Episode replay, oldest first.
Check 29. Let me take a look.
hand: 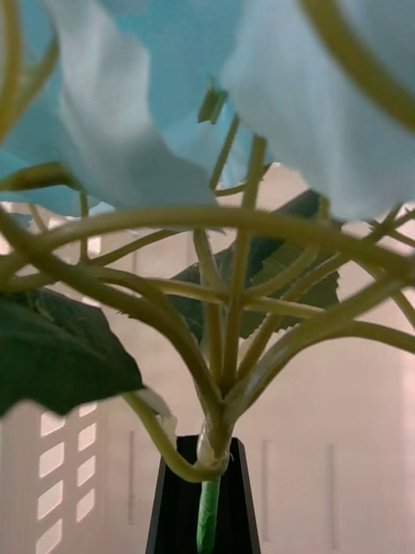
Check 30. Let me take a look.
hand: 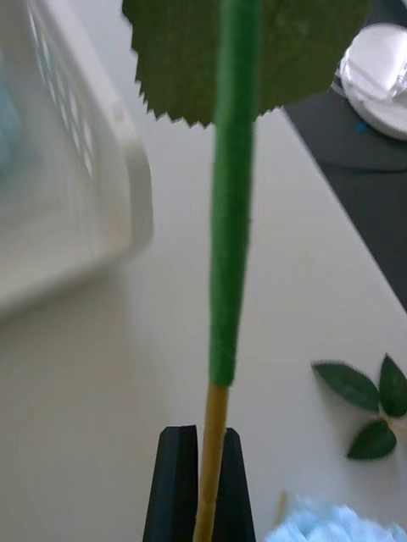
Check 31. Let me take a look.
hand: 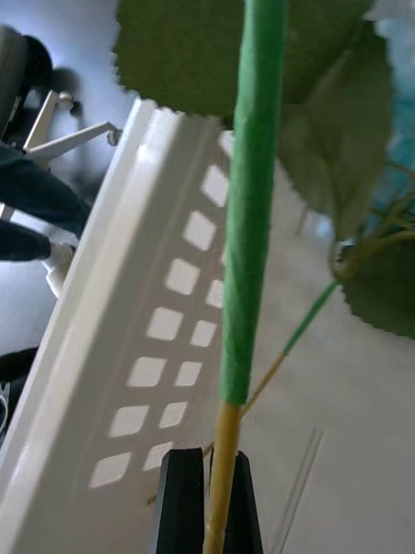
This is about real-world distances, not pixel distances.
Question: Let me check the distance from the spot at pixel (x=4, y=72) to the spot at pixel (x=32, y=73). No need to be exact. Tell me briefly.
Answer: Around 201 mm, point to point.

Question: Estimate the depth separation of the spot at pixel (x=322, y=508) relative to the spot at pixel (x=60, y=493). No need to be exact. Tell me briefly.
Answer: My estimate is 34 mm.

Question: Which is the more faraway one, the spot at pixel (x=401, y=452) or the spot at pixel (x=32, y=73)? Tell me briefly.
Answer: That's the spot at pixel (x=32, y=73).

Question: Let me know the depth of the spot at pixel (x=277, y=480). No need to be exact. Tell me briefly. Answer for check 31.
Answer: 201 mm or so.

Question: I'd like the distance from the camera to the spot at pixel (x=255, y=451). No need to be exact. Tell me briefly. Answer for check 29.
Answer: About 258 mm from the camera.

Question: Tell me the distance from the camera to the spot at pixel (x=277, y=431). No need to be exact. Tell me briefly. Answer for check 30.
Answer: About 307 mm from the camera.

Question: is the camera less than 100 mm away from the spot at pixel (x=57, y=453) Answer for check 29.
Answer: No.

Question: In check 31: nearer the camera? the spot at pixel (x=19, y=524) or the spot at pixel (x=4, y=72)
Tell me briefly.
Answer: It looks like the spot at pixel (x=19, y=524) is nearer.

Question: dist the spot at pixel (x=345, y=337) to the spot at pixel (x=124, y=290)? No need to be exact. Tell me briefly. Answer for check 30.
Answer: Roughly 229 mm in a straight line.

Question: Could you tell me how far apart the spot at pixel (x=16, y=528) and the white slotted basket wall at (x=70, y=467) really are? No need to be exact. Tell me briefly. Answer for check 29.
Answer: 47 mm

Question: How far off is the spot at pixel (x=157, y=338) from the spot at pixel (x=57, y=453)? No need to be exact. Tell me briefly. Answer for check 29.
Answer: That's roughly 105 mm.

